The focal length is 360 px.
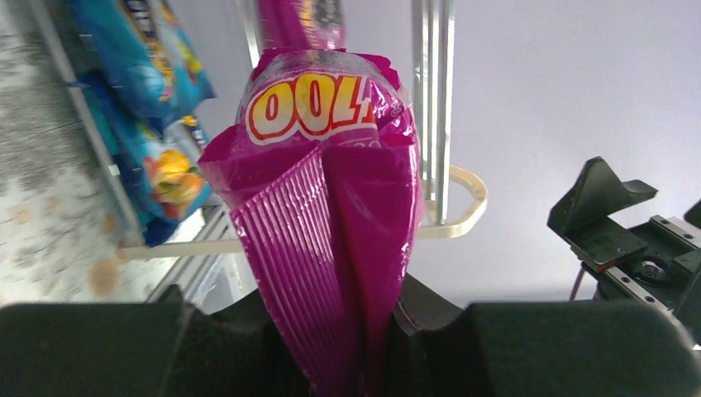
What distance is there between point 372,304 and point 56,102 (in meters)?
0.382

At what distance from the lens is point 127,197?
14.19 inches

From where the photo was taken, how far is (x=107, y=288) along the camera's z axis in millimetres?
365

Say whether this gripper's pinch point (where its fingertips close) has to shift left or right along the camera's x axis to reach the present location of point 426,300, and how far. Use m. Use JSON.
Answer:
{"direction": "right", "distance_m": 0.020}

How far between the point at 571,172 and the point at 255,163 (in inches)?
28.33

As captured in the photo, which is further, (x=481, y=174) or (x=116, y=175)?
(x=481, y=174)

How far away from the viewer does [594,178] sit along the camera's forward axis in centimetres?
27.5

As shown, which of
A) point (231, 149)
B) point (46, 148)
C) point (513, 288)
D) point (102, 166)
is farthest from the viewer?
point (513, 288)

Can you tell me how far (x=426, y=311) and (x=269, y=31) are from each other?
288 mm

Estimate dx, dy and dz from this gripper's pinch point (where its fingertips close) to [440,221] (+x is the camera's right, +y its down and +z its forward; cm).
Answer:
(9.5, 0.1, 22.8)

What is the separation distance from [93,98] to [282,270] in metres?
0.339

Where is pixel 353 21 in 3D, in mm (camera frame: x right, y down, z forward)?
(2, -278, 542)

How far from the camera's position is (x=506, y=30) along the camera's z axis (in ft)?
1.805

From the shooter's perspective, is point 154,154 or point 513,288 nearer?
point 154,154

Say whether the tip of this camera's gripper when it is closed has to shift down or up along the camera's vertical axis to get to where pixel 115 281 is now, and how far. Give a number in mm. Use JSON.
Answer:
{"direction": "down", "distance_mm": 66}

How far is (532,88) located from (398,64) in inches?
9.08

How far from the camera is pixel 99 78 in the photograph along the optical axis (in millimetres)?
309

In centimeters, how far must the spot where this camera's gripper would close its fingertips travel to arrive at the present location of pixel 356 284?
6.8

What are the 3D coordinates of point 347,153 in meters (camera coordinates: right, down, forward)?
(-0.001, -0.011, 0.081)

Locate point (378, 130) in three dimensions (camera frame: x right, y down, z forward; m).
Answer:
(0.007, -0.018, 0.091)

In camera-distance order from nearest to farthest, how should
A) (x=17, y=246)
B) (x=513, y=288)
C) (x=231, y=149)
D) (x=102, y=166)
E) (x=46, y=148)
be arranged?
1. (x=231, y=149)
2. (x=17, y=246)
3. (x=46, y=148)
4. (x=102, y=166)
5. (x=513, y=288)

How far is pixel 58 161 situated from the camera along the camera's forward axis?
31.7cm

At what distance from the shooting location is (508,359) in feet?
0.103

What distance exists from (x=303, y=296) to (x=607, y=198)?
1.047 feet

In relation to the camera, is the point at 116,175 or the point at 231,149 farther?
the point at 116,175

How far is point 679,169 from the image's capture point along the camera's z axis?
65.3 centimetres

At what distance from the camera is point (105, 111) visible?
1.040ft
